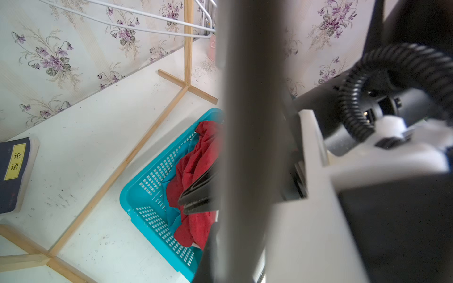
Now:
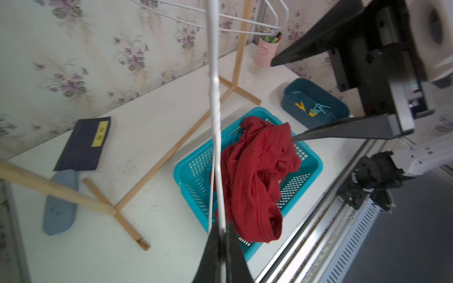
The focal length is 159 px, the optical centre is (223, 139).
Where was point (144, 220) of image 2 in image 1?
[92, 258]
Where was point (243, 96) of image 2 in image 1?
[199, 95]
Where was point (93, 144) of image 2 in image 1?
[7, 177]
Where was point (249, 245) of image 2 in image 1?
hidden
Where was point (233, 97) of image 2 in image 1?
[188, 97]
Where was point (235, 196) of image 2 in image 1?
[192, 215]
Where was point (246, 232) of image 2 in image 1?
hidden
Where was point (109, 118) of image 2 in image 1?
[27, 139]
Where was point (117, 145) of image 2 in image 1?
[45, 171]
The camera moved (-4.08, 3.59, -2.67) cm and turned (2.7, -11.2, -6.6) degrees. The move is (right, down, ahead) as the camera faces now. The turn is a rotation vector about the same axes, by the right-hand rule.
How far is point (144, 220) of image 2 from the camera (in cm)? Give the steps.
Same point in image 1: (92, 258)
Lens distortion: small, but non-square pixels can throw off triangulation
Depth by eye ≈ 44.2 cm
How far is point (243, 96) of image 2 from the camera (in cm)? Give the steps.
Same point in image 1: (199, 95)
Lens distortion: small
With the camera's turn undone = (199, 95) rotated by (-2.7, 11.2, 6.6) degrees = (235, 103)
Shift in x = 235 - 243 = -8 px, too small to triangulate
Depth by eye ≈ 69.1 cm
